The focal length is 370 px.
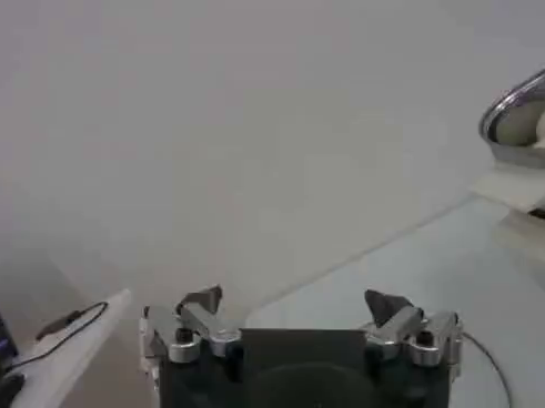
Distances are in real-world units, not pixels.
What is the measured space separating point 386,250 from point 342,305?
0.152 meters

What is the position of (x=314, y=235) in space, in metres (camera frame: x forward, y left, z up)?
(0.738, -0.085, -0.064)

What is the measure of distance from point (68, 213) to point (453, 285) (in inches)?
28.18

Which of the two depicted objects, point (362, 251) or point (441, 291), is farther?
point (362, 251)

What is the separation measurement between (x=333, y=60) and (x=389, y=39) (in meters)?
0.098

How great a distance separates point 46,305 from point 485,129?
901 mm

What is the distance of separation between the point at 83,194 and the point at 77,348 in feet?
1.015

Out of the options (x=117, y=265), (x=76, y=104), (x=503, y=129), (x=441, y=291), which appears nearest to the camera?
(x=503, y=129)

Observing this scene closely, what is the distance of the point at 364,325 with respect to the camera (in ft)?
1.831

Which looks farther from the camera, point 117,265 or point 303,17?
point 117,265

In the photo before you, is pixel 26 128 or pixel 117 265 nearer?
pixel 26 128

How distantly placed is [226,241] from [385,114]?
39.0 cm

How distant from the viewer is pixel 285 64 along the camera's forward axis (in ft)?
2.073

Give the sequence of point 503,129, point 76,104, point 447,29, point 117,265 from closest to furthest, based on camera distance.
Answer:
point 503,129 < point 447,29 < point 76,104 < point 117,265

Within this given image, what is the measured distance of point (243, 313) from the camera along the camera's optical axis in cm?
80.7

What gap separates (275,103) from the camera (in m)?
0.655

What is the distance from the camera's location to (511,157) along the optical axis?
321 millimetres

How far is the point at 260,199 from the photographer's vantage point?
71.6cm

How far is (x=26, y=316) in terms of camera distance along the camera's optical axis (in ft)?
2.711

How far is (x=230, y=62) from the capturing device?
63.4cm

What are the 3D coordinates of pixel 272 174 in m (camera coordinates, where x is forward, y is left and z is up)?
(0.699, 0.000, 0.056)

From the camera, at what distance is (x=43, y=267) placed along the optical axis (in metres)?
0.783

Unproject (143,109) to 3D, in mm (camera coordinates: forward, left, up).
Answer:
(665, 233, 172)
